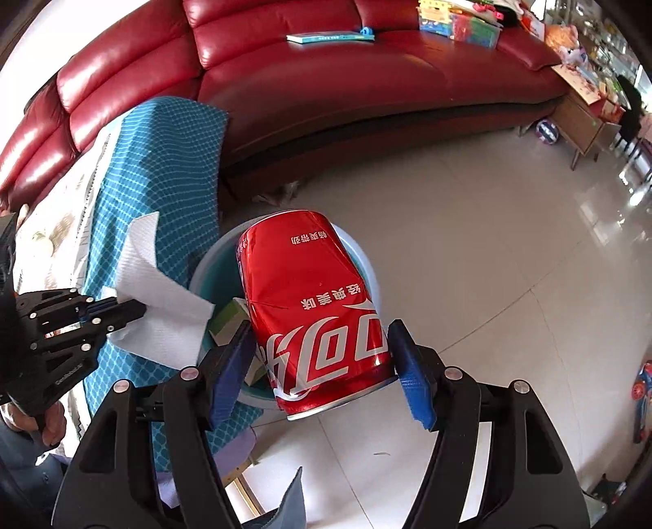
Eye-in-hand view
Can you see whether pixel (120, 373) or pixel (362, 378) is farther from the camera? Reply in plain English.
Answer:
It would be pixel (120, 373).
If you measured straight from pixel (473, 341) to the can near (313, 301) with a ruler, what would you get? Reply in plain English.
Answer:
~693 mm
Does pixel (473, 341) or pixel (278, 309) sit farther from the camera? Reply in plain English.
Answer:
Pixel (473, 341) is more distant.
